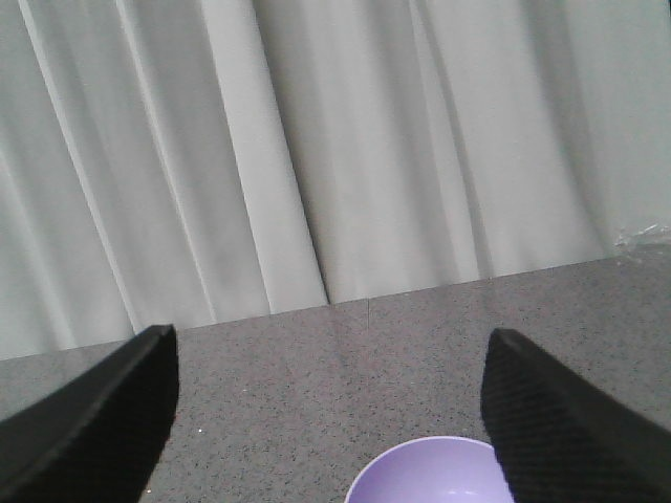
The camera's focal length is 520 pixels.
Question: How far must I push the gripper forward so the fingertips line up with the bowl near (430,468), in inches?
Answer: Roughly 8.3in.

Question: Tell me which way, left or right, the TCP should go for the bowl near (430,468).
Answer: Right.

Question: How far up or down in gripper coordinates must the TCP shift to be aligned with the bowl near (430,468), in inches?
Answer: 9.6in down.

